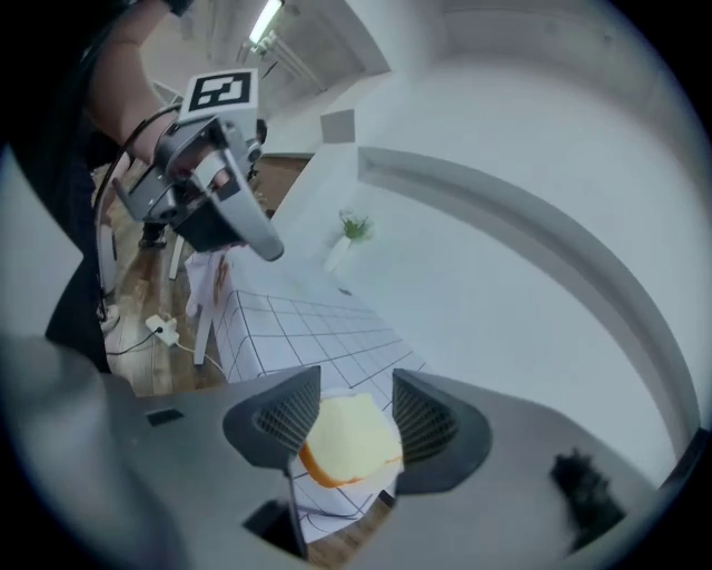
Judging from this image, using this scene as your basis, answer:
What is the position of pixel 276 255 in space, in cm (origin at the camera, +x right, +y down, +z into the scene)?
(-7.8, -2.8, 15.2)

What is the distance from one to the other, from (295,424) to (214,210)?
19.4 centimetres

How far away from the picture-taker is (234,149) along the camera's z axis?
118 mm

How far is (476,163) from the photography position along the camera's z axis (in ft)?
1.621

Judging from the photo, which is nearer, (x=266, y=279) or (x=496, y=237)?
(x=266, y=279)

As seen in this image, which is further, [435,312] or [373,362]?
[435,312]

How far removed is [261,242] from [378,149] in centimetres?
99.3

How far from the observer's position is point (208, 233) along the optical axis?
13.7 centimetres

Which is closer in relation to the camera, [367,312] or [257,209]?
[257,209]

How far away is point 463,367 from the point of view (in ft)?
1.786

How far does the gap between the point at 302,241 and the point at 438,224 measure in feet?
2.666

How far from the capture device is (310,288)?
0.558m

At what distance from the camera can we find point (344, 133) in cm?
86.8

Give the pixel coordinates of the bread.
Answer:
[347, 440]

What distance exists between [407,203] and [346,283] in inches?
20.99

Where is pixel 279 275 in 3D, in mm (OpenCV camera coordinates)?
(-239, -27, 487)

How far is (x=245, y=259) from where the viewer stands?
417 mm

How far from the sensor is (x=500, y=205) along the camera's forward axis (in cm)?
55.4
